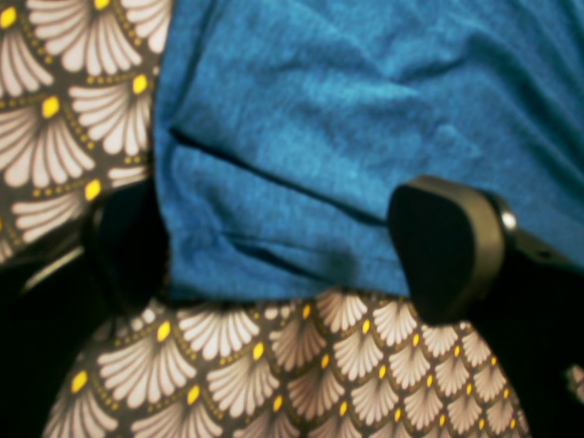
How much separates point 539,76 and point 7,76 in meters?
0.286

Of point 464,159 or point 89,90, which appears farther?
point 464,159

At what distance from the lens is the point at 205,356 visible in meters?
0.121

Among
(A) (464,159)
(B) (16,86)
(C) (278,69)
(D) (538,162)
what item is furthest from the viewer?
(D) (538,162)

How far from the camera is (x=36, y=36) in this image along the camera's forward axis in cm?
9.7

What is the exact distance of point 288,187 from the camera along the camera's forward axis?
13.6 centimetres

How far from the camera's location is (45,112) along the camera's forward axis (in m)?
0.099

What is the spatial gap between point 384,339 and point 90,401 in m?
0.127

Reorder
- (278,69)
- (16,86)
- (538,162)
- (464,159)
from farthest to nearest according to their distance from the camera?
(538,162) → (464,159) → (278,69) → (16,86)

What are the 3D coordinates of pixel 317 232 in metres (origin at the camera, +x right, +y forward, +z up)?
(0.011, 0.139, -0.006)

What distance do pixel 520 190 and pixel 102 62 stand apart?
249mm

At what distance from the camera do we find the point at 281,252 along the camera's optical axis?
0.130m

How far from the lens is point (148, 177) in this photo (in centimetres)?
11.3

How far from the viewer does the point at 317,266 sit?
0.140 metres

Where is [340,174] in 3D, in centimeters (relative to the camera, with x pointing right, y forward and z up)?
(2.2, 14.8, 2.0)

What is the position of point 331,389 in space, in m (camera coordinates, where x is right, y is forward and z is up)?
(0.018, 0.148, -0.077)

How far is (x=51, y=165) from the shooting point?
9.9cm

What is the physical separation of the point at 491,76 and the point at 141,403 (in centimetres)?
24.8

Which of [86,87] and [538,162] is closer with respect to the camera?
[86,87]

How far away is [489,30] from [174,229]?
0.705 feet

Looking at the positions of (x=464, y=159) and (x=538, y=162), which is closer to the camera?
(x=464, y=159)

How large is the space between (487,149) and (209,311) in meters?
0.192

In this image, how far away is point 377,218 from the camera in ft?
0.507
